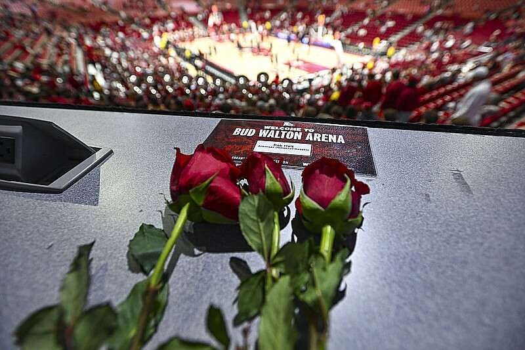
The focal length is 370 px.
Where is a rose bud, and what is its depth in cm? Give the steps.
Location: (206, 185)
Opposite edges: (178, 148), (228, 222)
Span in pixels = √((228 − 178)² + (222 − 148)²) = 89 px
Real span ≈ 7.2 cm
Depth = focal length × real span / span in pixels = 370 × 7.2 / 89 = 29.9 cm
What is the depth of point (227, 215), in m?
0.30
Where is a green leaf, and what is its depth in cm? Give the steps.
Location: (76, 285)
Opposite edges: (67, 324), (86, 244)
Span in pixels = √((86 − 67)² + (324 − 244)²) = 82 px
Real span ≈ 4.7 cm
Depth = focal length × real span / span in pixels = 370 × 4.7 / 82 = 21.2 cm
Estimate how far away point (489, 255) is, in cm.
32.2
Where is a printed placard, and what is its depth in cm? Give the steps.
Location: (296, 143)
Opposite edges: (210, 134), (371, 151)
Span in pixels = √((371 − 210)² + (151 − 134)²) = 162 px
Real span ≈ 21.9 cm
Depth = focal length × real span / span in pixels = 370 × 21.9 / 162 = 50.0 cm
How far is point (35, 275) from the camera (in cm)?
30.6
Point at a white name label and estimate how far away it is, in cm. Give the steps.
Location: (283, 148)
Opposite edges: (254, 146), (311, 150)
Span in pixels = √((311 − 254)² + (150 − 146)²) = 57 px
Real span ≈ 7.4 cm
Depth = focal length × real span / span in pixels = 370 × 7.4 / 57 = 48.0 cm
